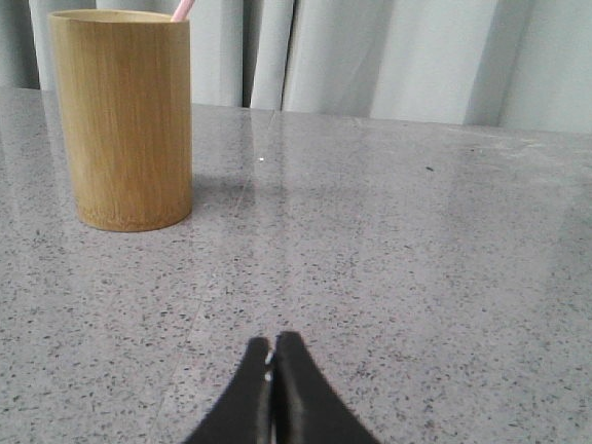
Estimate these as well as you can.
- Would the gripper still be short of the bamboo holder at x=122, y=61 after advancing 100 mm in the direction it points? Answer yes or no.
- Yes.
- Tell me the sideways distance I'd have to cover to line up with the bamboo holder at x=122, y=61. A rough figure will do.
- Left: 87 mm.
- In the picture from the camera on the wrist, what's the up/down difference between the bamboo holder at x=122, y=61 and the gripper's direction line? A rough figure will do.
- Up: 62 mm.
